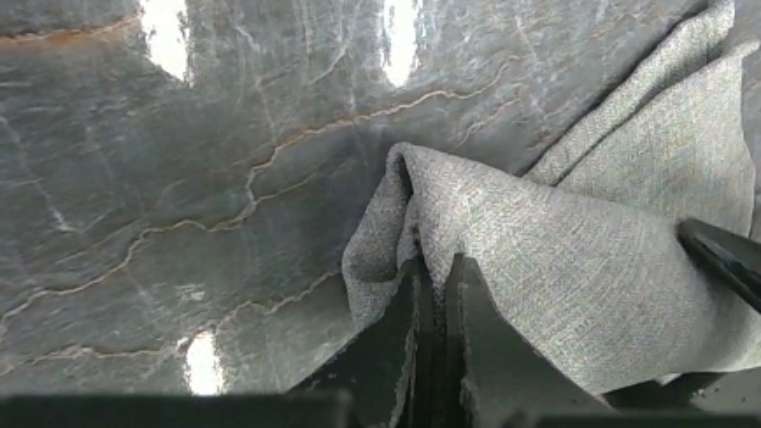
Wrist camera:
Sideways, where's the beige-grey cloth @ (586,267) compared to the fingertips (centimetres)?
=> Right by 3.7 centimetres.
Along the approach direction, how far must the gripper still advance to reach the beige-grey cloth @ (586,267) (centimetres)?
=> About 1.7 centimetres.
